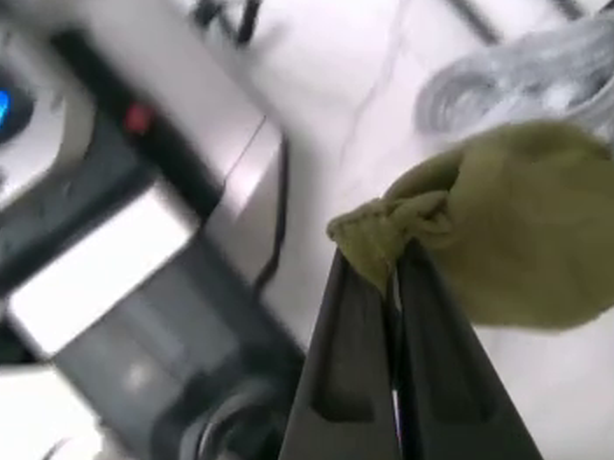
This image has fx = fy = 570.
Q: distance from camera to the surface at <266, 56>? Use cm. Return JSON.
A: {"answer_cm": 93.7}
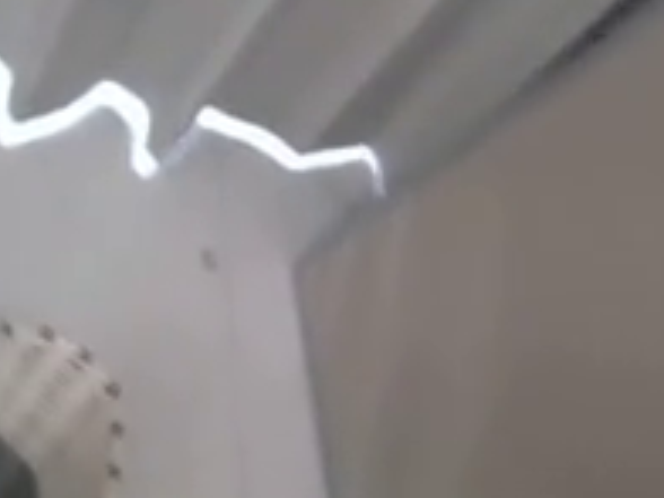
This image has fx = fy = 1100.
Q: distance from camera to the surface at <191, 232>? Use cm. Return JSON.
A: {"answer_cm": 148.3}
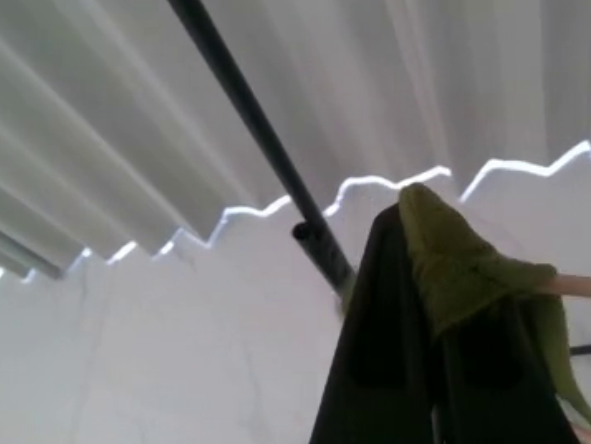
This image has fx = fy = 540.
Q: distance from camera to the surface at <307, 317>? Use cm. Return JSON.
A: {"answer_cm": 142.0}
